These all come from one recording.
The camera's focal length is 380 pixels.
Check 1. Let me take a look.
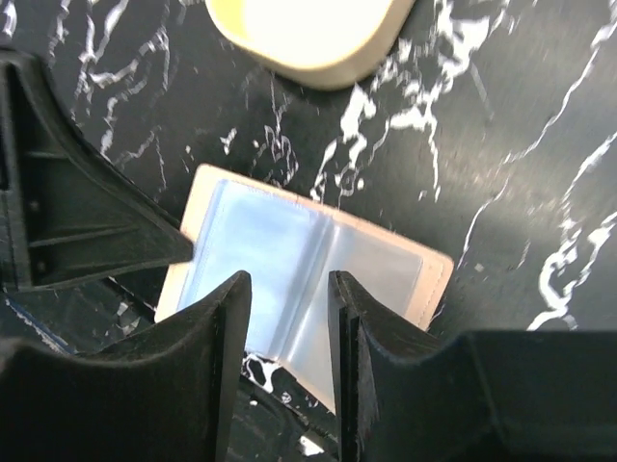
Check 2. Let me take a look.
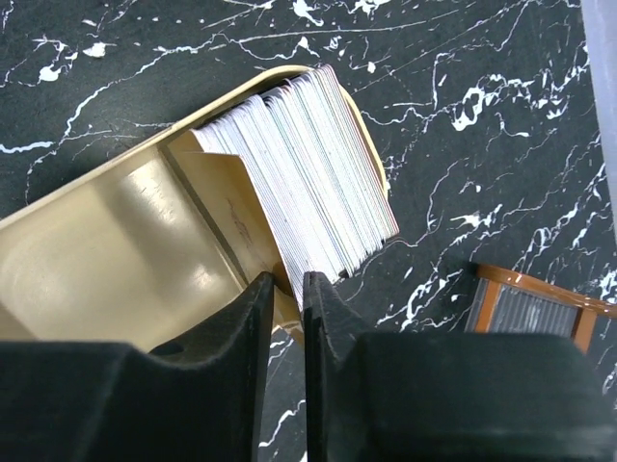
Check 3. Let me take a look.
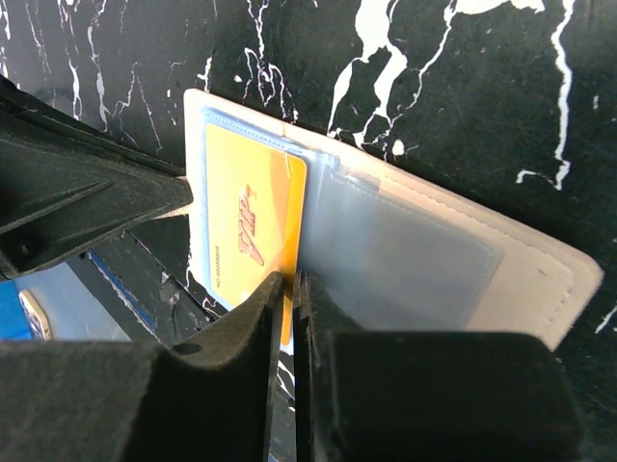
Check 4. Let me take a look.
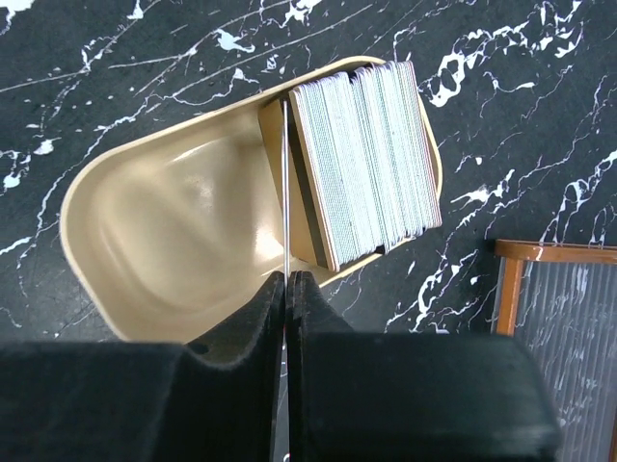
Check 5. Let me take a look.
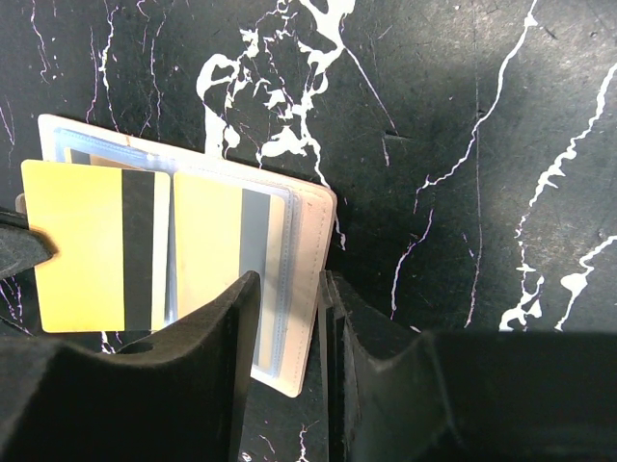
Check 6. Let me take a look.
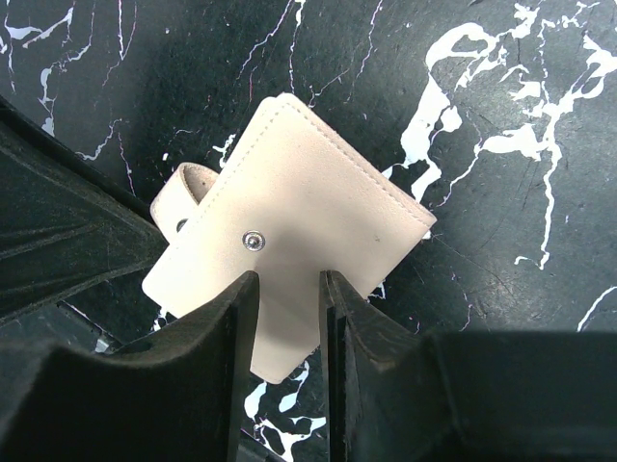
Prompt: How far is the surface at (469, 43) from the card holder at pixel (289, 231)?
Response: about 9.0 centimetres

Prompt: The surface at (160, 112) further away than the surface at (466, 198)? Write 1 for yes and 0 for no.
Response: 1

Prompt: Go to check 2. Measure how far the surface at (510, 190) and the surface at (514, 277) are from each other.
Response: about 8.7 centimetres

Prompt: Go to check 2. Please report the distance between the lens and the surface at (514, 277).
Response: about 28.1 centimetres

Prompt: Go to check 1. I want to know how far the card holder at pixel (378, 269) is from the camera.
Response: about 21.2 centimetres

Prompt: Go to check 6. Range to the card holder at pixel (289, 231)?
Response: about 14.4 centimetres

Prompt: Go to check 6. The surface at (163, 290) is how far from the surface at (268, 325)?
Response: about 4.7 centimetres

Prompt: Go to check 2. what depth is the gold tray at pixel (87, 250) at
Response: about 16.8 centimetres

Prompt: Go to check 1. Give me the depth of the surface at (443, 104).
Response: about 20.5 centimetres

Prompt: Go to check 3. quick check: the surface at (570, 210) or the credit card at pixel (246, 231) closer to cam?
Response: the surface at (570, 210)

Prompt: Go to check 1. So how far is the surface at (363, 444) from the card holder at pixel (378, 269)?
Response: about 13.9 centimetres

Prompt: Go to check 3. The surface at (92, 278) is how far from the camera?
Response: about 35.4 centimetres

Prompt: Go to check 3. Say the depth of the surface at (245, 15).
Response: about 13.3 centimetres

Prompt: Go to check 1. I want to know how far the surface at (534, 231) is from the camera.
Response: about 19.4 centimetres

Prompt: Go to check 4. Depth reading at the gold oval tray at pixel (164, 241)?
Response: about 20.4 centimetres

